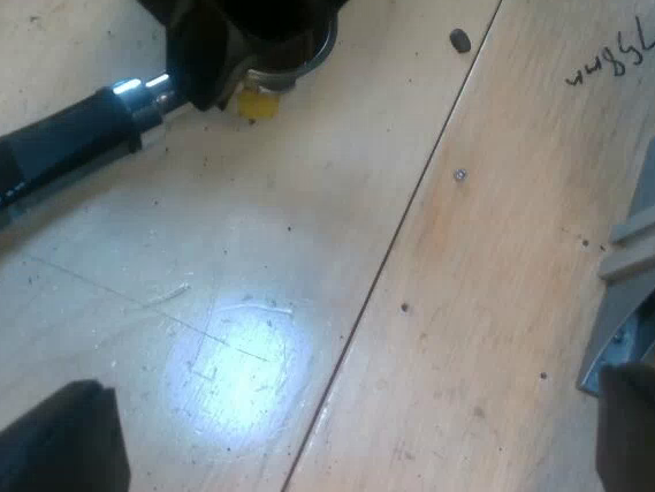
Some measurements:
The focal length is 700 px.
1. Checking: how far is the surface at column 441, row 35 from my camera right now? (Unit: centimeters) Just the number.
35.2
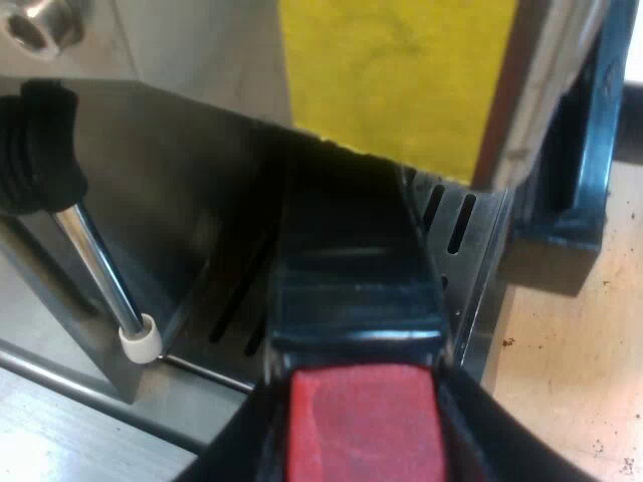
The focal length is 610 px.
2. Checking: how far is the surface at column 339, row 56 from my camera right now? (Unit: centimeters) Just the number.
7.2
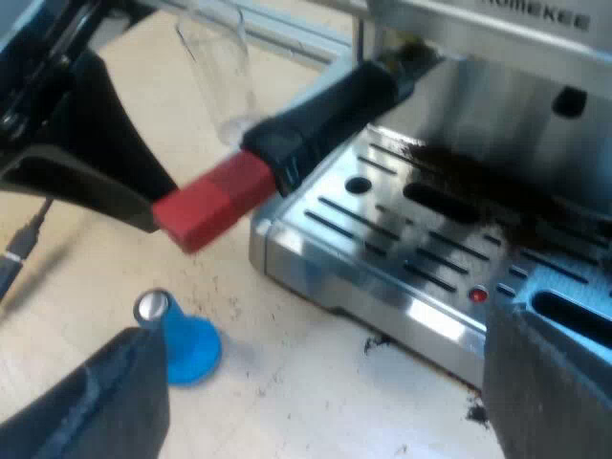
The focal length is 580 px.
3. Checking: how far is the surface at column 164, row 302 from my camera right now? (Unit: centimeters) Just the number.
35.1
